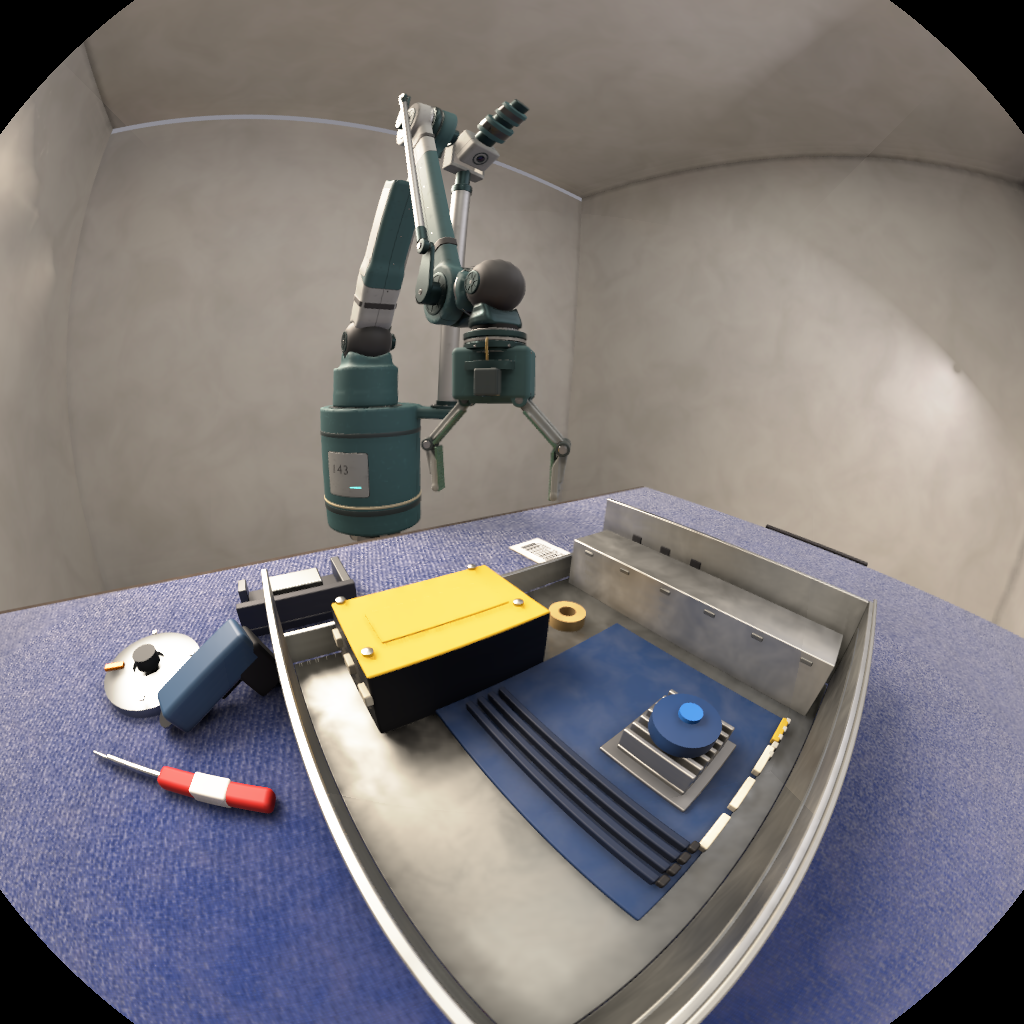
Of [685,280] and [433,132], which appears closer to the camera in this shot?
[433,132]

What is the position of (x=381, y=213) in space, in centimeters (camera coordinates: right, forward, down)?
(-30.2, 66.3, -69.0)

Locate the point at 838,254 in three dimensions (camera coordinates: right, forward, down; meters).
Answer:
(1.901, 1.282, -1.500)

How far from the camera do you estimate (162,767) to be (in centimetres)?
21.8

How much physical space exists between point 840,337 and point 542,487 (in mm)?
2688

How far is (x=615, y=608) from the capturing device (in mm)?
587

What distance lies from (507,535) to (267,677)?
2.039 ft

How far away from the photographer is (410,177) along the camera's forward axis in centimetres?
46.8

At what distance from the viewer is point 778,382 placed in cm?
185.1

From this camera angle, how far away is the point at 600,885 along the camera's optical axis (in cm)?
18.7

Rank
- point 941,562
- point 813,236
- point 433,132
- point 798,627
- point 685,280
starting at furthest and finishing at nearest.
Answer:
point 685,280 > point 813,236 > point 941,562 > point 433,132 > point 798,627

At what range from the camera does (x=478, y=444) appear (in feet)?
9.58

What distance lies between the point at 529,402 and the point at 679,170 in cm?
302.1

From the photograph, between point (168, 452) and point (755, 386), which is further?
point (755, 386)

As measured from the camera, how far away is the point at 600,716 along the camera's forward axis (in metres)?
0.37

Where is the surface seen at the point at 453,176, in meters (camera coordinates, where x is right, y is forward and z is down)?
(-0.425, 2.015, -2.440)

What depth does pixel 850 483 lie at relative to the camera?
5.213 ft

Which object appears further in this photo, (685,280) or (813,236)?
(685,280)

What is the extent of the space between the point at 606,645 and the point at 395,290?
0.90 m

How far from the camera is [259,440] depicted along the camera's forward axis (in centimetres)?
193.3

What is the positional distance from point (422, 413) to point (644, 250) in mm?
2548

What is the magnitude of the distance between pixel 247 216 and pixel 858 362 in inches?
141.85

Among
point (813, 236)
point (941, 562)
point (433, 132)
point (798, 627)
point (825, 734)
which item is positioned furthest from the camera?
point (813, 236)
